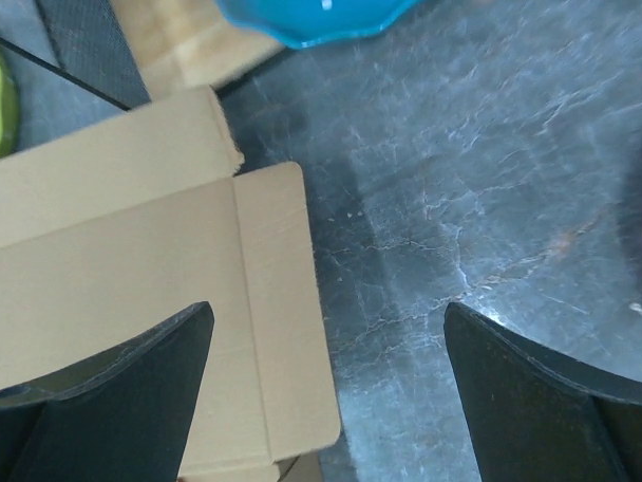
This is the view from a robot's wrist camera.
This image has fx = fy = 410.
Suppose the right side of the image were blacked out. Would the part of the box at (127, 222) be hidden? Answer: no
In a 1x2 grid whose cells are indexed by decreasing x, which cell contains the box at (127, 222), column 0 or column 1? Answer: column 1
